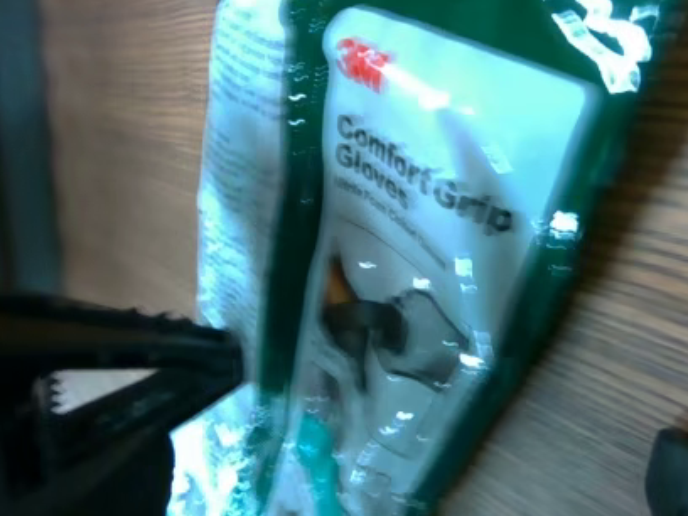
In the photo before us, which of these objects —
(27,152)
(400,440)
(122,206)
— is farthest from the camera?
(27,152)

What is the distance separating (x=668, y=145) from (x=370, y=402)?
0.284 feet

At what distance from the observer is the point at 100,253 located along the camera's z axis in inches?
13.57

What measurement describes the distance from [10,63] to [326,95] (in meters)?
0.348

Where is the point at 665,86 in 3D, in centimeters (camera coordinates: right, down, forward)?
(5.1, -2.7, 8.1)

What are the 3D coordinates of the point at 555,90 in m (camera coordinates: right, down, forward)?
(0.033, -0.026, 0.082)

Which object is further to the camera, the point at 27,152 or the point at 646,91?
the point at 27,152

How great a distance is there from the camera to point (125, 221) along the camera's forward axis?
0.982 feet

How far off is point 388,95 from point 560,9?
3.9cm

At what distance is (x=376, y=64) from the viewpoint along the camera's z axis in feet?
0.366

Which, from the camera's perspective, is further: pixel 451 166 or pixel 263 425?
pixel 263 425

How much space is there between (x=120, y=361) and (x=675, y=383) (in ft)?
0.491

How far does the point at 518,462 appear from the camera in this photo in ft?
0.379

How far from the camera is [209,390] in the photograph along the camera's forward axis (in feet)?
0.616

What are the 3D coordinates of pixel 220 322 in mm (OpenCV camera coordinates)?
(-42, 22, 196)

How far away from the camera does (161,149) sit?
0.249 m

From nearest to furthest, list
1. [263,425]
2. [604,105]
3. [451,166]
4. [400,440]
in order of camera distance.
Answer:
[604,105] < [451,166] < [400,440] < [263,425]

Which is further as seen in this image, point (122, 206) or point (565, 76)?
point (122, 206)

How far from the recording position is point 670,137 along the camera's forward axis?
0.081m

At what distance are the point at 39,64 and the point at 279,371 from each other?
0.331m

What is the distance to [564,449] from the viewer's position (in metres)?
0.106

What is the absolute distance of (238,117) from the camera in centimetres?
16.3

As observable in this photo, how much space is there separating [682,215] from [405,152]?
2.03 inches
